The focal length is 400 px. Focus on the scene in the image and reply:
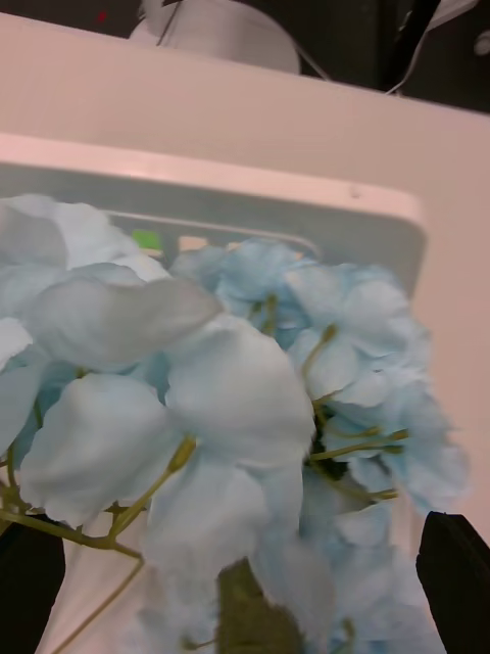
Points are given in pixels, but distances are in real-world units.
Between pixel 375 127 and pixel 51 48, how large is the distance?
0.929 ft

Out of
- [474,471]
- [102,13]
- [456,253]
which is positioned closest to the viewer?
[474,471]

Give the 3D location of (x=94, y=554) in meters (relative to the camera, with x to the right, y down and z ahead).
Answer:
(-0.086, 0.131, 0.229)

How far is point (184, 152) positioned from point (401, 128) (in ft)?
0.608

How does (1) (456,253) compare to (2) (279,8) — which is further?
(2) (279,8)

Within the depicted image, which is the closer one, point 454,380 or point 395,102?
point 454,380

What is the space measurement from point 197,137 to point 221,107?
3.6 centimetres

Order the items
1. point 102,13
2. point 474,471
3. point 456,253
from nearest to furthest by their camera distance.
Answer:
point 474,471, point 456,253, point 102,13

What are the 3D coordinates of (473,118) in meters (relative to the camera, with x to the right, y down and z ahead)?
(0.201, -0.183, 0.345)

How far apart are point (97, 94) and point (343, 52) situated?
1.439m

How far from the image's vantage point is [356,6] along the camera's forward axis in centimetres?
149.2

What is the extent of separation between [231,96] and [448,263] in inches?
8.80

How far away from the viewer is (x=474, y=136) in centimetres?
34.0

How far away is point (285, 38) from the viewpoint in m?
1.435

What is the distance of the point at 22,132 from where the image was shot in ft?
1.030

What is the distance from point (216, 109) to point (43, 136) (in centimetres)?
14.0

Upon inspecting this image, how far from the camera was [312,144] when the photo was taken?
1.071 ft

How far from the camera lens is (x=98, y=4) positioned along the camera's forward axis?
1.361 meters

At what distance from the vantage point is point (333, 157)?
0.324 metres

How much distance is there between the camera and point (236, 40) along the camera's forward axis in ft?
4.635

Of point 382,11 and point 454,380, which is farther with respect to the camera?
point 382,11

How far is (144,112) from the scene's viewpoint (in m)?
0.325

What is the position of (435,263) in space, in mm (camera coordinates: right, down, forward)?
(147, -49, 304)
